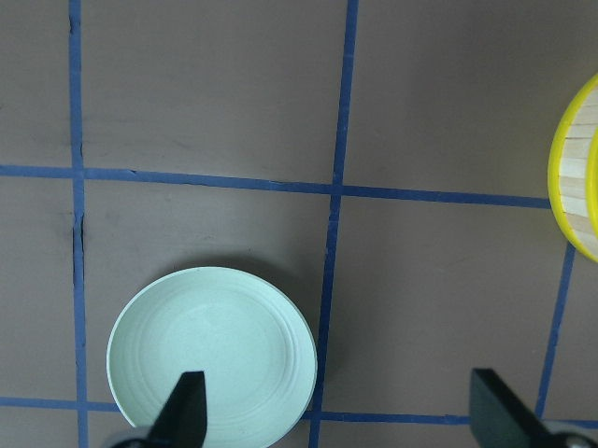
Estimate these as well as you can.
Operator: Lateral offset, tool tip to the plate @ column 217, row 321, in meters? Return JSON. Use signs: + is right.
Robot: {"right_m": -0.096}
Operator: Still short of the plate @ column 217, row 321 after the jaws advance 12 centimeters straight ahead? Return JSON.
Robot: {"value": true}
